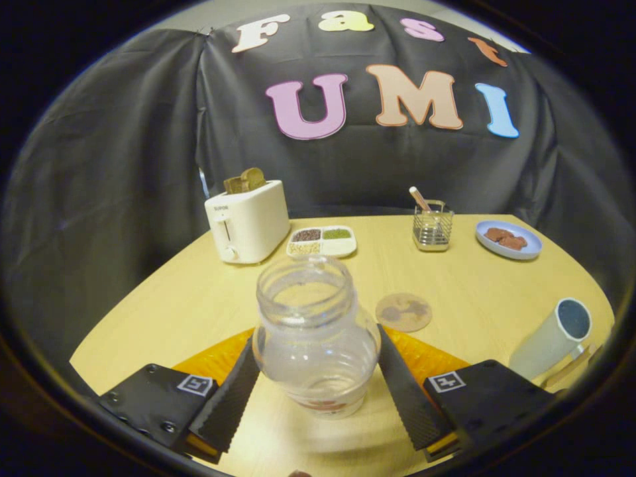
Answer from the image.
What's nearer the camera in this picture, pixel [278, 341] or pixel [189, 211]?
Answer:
pixel [278, 341]
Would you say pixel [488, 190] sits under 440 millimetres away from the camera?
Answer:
no
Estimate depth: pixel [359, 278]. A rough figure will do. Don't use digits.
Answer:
three hundred fifty-four millimetres
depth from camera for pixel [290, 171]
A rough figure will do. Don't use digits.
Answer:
seven hundred thirty-eight millimetres
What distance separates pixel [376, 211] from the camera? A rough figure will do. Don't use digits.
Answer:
seven hundred sixty-seven millimetres
